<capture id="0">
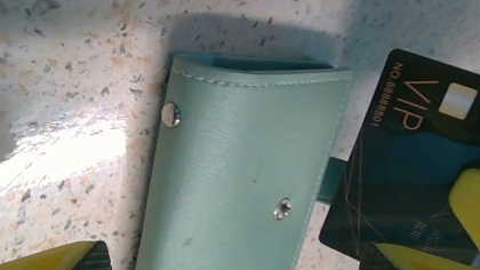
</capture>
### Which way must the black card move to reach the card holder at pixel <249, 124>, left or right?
left

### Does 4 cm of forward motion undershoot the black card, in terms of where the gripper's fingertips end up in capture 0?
yes

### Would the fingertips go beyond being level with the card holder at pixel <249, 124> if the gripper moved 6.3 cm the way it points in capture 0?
yes

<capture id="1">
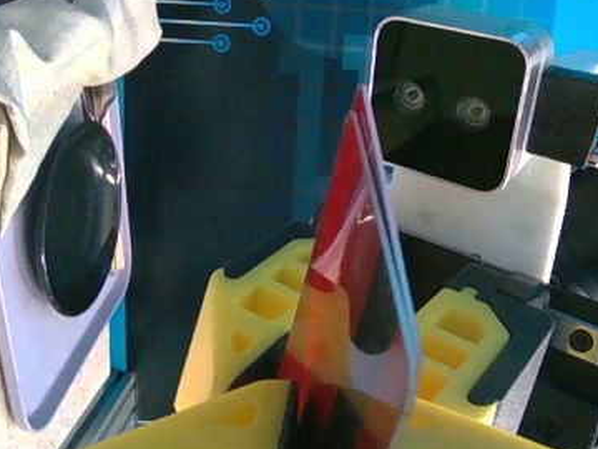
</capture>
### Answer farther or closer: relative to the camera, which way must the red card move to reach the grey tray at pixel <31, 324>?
farther

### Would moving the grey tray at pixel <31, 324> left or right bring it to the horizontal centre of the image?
right

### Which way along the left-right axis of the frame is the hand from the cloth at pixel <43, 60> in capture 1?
right

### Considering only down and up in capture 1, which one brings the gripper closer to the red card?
up

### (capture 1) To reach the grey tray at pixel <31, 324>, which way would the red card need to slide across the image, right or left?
left

